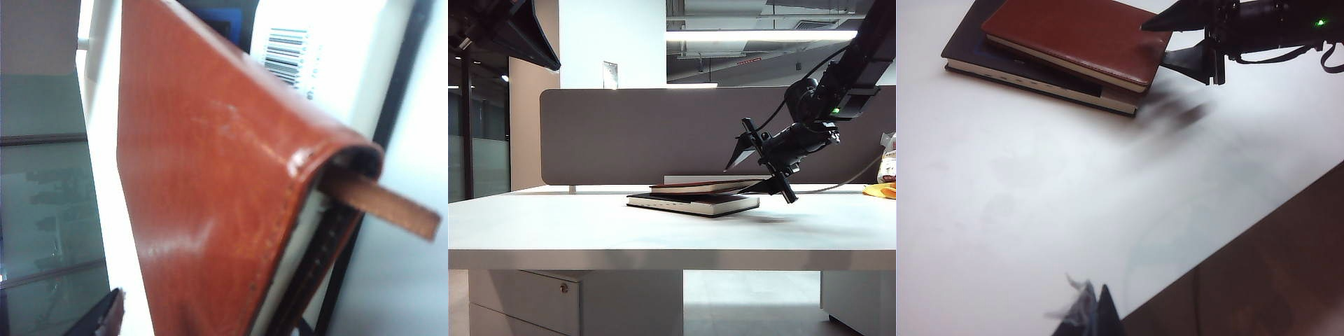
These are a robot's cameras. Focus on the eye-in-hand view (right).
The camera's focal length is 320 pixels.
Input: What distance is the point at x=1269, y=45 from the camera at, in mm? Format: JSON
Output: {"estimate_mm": 366}
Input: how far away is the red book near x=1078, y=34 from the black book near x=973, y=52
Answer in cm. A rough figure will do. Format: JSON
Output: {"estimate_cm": 13}
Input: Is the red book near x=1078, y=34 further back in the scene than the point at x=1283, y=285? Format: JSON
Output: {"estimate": false}
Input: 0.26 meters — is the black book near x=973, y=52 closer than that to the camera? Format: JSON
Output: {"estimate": false}
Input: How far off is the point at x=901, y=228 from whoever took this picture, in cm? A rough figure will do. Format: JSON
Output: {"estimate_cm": 30}
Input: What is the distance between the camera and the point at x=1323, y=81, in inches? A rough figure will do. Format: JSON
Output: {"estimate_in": 23}
